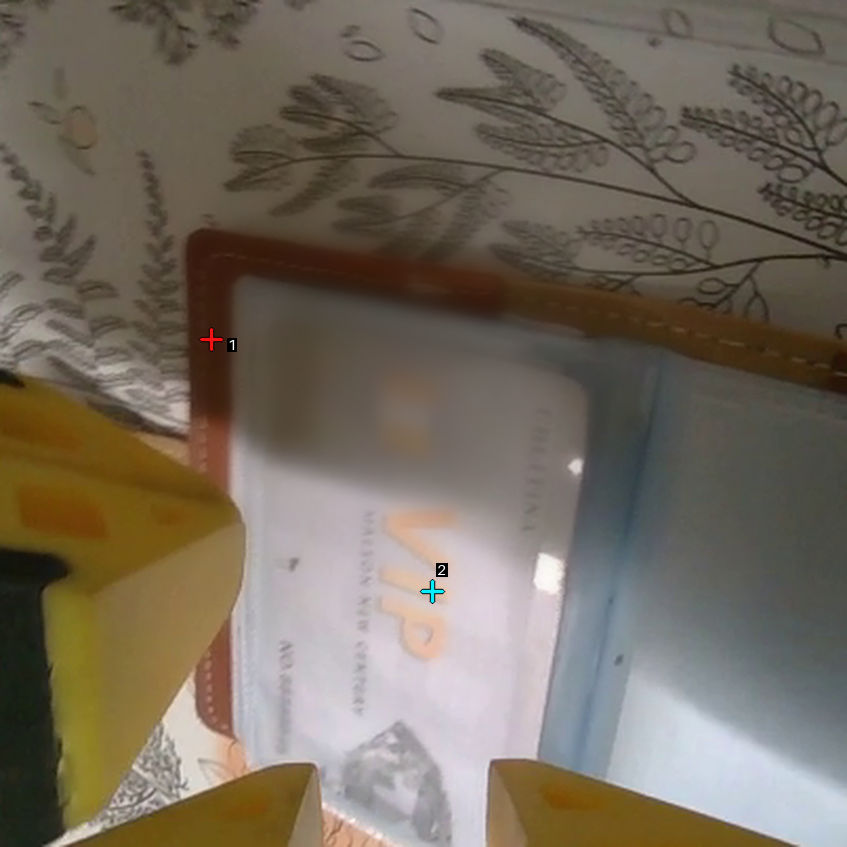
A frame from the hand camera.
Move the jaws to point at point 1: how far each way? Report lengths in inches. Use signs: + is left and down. [1.3, -1.3]
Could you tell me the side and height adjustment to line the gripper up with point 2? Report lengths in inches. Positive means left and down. [-0.2, -0.1]
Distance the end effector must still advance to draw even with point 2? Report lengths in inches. 1.5
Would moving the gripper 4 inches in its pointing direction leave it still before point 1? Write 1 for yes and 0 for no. 0
